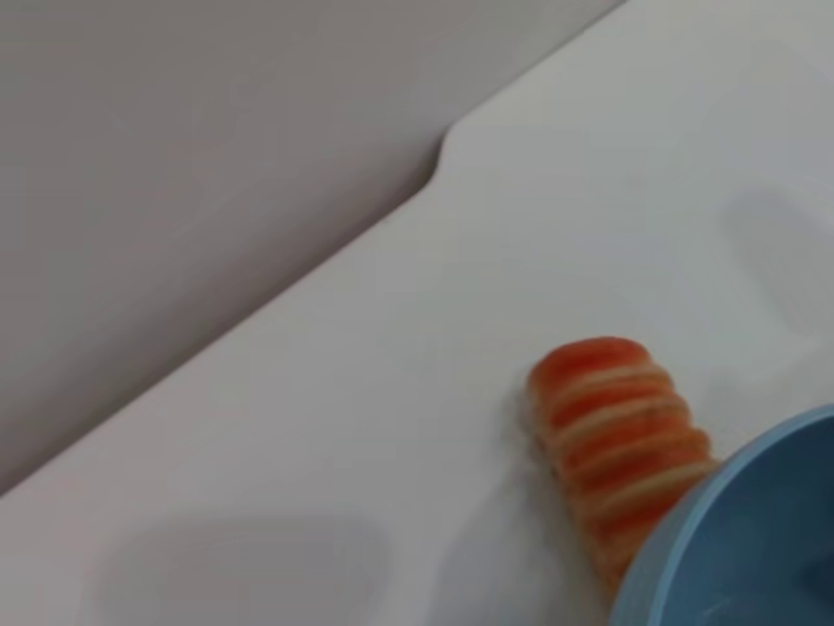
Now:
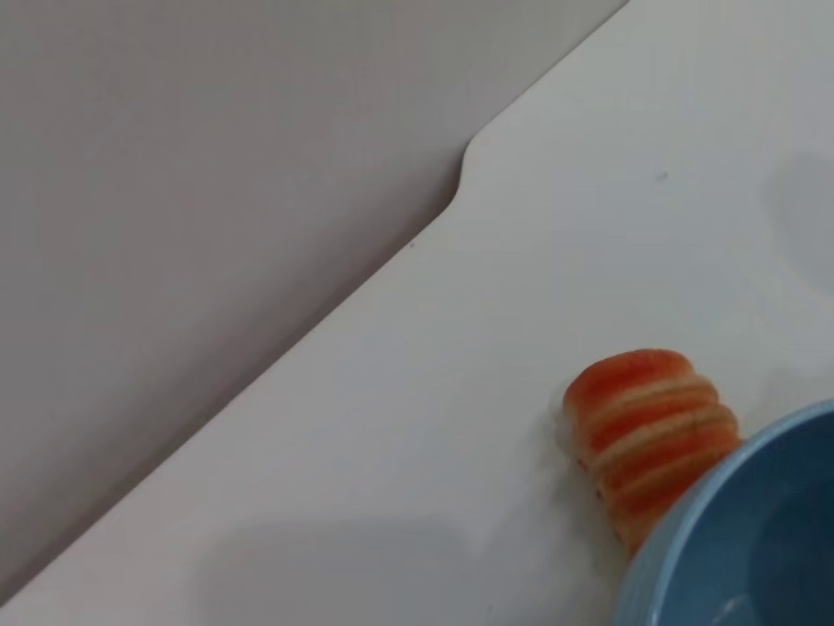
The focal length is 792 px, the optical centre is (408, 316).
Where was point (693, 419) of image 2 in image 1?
[651, 404]
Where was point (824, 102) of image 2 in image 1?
[788, 124]
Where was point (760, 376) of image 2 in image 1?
[712, 374]
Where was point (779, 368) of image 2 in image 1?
[731, 368]
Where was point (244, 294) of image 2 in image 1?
[217, 252]
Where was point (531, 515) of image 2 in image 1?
[487, 489]
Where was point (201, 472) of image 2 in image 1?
[161, 426]
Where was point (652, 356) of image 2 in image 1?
[614, 344]
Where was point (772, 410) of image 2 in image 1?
[721, 406]
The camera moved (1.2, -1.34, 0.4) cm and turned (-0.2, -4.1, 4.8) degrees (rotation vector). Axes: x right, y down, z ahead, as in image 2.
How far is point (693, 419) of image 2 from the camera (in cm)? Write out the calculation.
In image 1: (651, 404)
Lens distortion: small
Without the rotation = (651, 404) rotated by (0.2, 4.1, -4.8) degrees = (721, 380)
Disparity in y = 380 - 419 = -39 px
Pixels from centre = 380 - 316 = 64 px
Depth = (focal length * move down - pixels from centre * move ahead) / disparity = (792 * (-1.34) - 64 * 0.4) / (-39) = (-1061.28 - 25.6) / (-39) = -1086.88 / (-39) = 27.9 cm
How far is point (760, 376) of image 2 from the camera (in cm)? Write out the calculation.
In image 1: (712, 374)
Lens distortion: small
Without the rotation = (712, 374) rotated by (0.2, 4.1, -4.8) degrees = (783, 344)
Disparity in y = 344 - 376 = -32 px
Pixels from centre = 344 - 316 = 28 px
Depth = (focal length * move down - pixels from centre * move ahead) / disparity = (792 * (-1.34) - 28 * 0.4) / (-32) = (-1061.28 - 11.2) / (-32) = -1072.48 / (-32) = 33.5 cm
